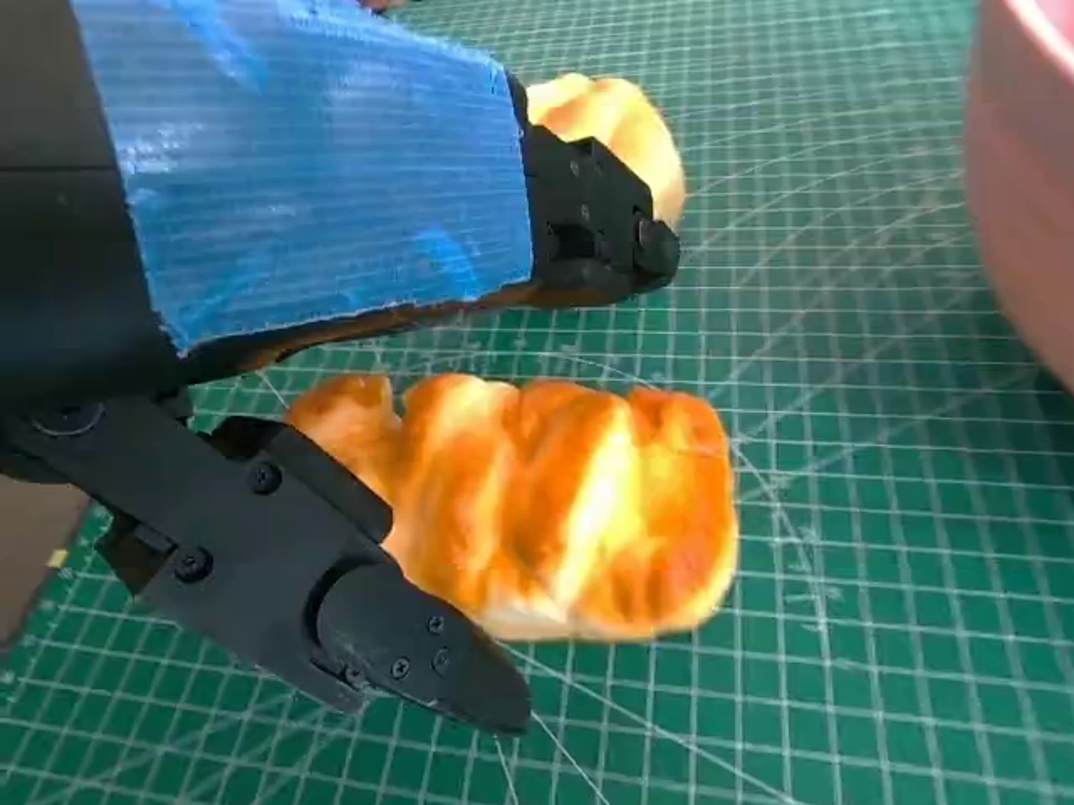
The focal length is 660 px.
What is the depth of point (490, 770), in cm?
14.4
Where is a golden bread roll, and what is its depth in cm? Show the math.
Location: (609, 109)
Endpoints: (554, 80), (684, 181)
Span in the image = √((684 − 554)² + (181 − 80)²) = 165 px
Real span ≈ 5.4 cm
Depth = focal length × real span ÷ span in the image = 660 × 5.4 ÷ 165 = 21.6 cm
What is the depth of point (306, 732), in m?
0.155
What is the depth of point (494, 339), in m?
0.217
